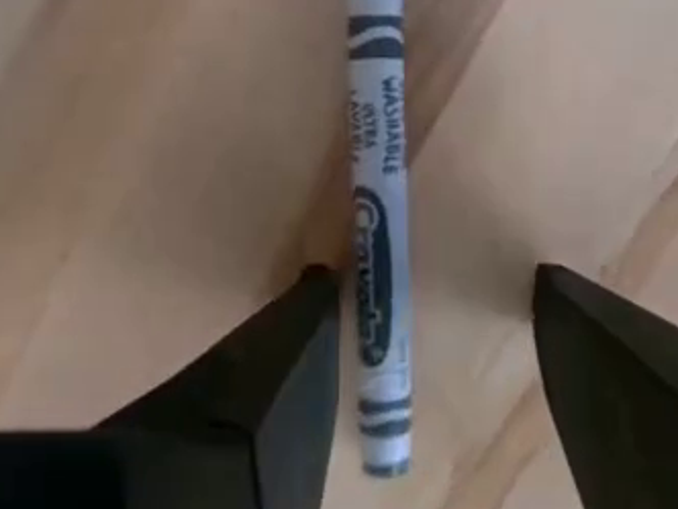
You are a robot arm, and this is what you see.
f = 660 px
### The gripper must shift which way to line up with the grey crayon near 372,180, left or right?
Left, I think.

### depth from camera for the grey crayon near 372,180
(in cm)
Maybe 10.2 cm.

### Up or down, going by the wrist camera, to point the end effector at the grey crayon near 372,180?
Direction: up.

